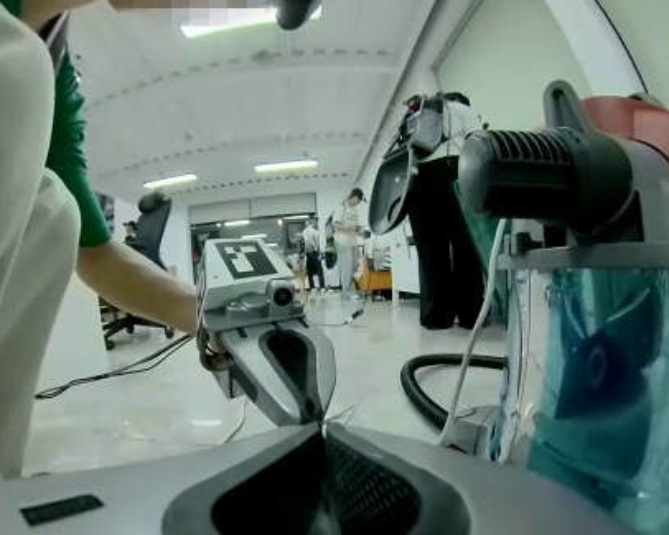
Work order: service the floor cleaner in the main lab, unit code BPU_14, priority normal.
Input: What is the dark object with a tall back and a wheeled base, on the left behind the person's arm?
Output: It is an office chair.
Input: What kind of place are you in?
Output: An indoor office or lab space
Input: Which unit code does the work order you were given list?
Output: BPU_14
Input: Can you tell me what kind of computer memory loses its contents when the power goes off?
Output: Volatile memory, such as RAM
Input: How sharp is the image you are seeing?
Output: Somewhat soft, with wide-angle distortion
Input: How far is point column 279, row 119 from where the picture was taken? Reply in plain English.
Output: Close to 3.63 metres.
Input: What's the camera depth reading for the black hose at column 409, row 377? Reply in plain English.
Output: 0.56 metres, roughly.
